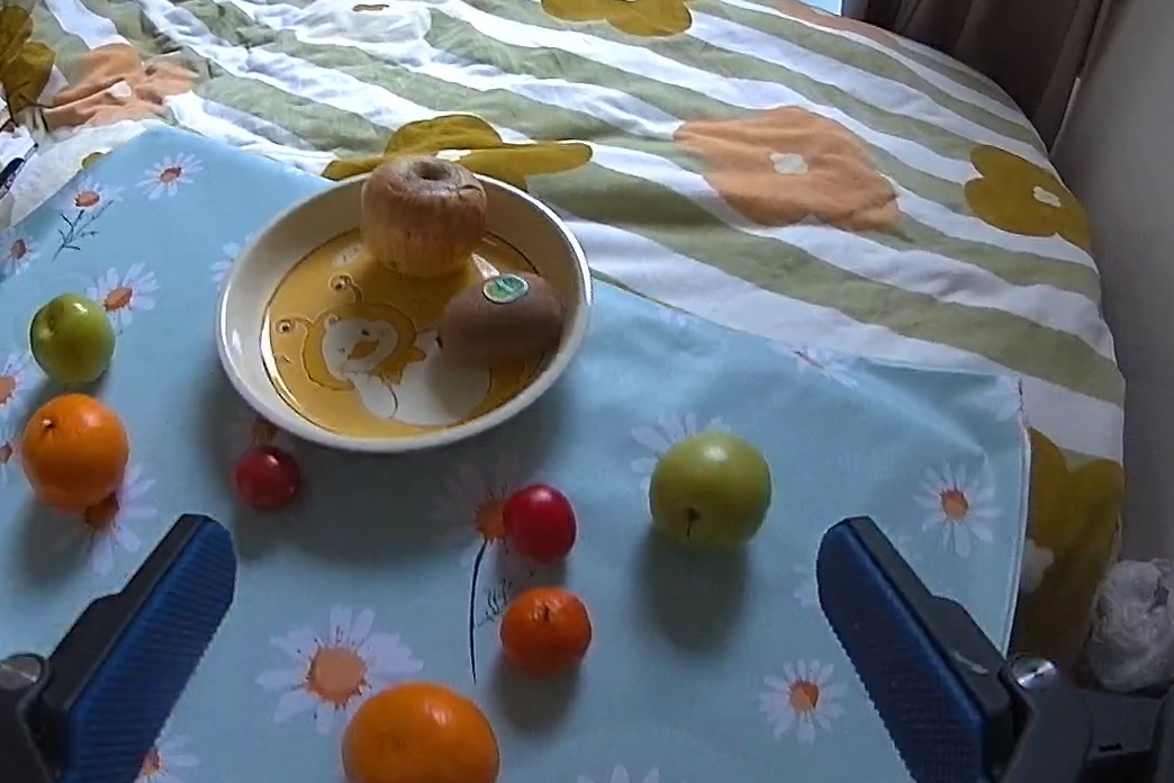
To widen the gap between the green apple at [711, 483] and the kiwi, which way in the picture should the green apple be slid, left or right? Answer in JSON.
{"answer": "right"}
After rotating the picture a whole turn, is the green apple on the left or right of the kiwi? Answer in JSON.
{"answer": "right"}
